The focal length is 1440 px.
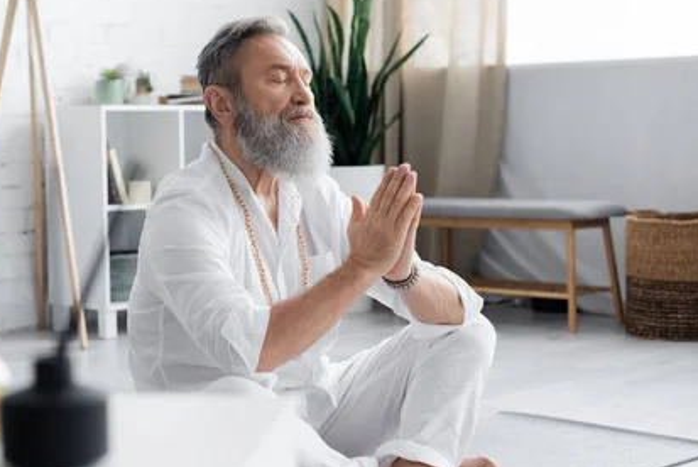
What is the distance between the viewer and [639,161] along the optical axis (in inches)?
207

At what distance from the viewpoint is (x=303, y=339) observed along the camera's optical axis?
2.16 meters

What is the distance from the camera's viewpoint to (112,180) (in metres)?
5.03

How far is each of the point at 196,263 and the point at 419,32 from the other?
3.62 metres

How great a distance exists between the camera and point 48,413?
3.80 feet

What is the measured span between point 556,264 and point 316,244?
306cm

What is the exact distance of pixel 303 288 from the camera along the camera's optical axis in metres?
2.50

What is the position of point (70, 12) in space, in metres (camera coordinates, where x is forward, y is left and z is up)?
(5.17, 1.00, 0.79)

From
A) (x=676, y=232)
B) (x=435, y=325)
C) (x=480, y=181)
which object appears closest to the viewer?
(x=435, y=325)

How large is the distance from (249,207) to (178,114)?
2731 mm

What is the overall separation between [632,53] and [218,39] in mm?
2974

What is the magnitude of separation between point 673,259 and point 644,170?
620mm

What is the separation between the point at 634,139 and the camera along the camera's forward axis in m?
5.27

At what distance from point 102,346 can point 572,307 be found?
1587 millimetres

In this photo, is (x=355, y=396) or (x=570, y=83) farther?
(x=570, y=83)

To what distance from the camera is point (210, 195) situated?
2.39 meters

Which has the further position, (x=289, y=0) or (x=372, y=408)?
(x=289, y=0)

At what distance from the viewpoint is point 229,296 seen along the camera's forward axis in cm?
213

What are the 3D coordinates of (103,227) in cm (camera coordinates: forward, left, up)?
(494, 84, 2)

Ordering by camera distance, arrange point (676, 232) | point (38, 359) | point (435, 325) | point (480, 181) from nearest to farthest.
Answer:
point (38, 359) → point (435, 325) → point (676, 232) → point (480, 181)

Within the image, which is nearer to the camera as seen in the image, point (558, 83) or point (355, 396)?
point (355, 396)

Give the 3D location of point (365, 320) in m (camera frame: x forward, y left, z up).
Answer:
(5.32, -0.06, -0.32)

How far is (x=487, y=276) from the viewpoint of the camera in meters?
5.76
